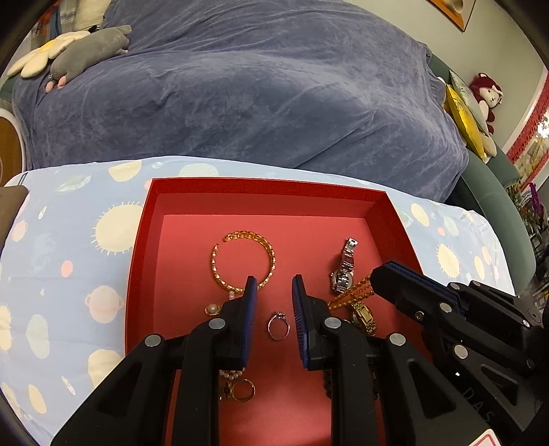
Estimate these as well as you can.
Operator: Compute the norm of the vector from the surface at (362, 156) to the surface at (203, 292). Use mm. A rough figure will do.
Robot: Measured in 3D, the distance from the surface at (362, 156) to the surface at (203, 292) is 723 mm.
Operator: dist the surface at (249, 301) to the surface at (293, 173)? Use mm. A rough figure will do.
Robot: Going straight from the surface at (249, 301) to the surface at (293, 173) covers 214 mm.
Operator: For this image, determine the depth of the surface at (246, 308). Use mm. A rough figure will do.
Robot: The distance between the lens and the surface at (246, 308) is 89 mm.
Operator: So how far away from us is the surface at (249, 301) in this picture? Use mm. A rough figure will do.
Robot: The z-distance from the camera to the surface at (249, 301) is 94 mm.
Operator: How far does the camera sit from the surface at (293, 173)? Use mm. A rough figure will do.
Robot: Along the camera's viewing axis, the surface at (293, 173) is 275 mm out.
